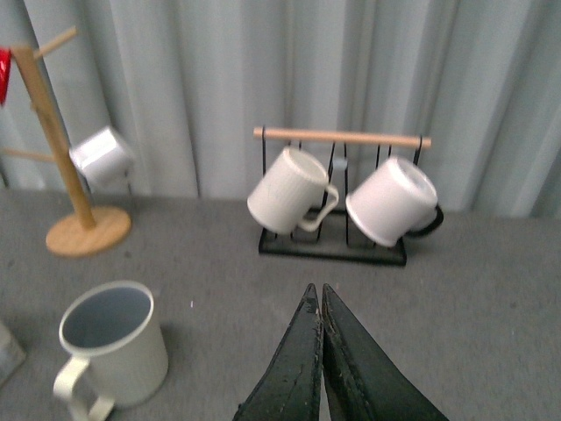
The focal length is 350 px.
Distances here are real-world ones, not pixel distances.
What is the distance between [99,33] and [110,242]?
1.094 feet

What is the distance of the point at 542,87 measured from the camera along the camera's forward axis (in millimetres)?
544

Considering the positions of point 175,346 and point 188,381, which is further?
point 175,346

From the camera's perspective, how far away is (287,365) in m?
0.07

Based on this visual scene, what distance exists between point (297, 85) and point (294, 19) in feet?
0.32

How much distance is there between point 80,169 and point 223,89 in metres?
0.25

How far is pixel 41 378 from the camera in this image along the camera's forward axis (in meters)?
0.37

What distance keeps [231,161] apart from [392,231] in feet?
1.06

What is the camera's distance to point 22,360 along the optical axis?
0.39 m

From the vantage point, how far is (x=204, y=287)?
48.6cm

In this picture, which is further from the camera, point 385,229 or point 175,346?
point 385,229

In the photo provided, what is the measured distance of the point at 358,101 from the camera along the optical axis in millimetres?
595

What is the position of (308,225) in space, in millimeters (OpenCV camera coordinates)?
(39, 16, 513)

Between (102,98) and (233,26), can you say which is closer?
(233,26)

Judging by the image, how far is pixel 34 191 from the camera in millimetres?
718

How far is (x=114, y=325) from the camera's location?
0.36m

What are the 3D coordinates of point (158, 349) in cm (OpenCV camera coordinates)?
(-12.2, 13.3, 34.4)
